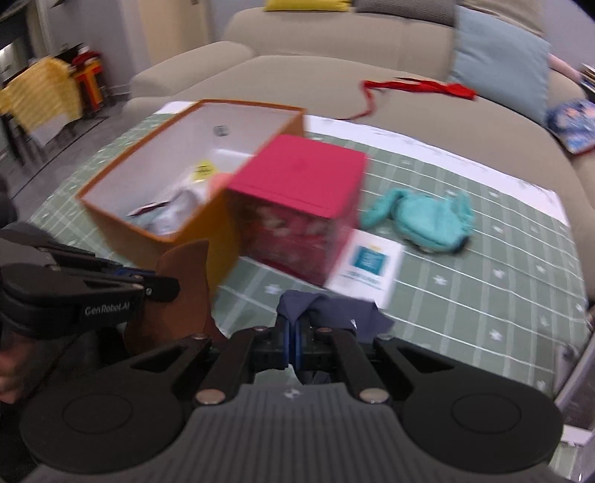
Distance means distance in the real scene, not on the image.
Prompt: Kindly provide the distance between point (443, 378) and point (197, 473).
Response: roughly 6.5 cm

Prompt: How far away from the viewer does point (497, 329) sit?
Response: roughly 27.1 cm

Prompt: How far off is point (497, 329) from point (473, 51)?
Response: roughly 102.5 cm

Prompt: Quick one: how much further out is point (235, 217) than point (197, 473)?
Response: roughly 27.5 cm

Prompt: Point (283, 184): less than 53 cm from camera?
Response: yes

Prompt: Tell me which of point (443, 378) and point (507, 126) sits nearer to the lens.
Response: point (443, 378)

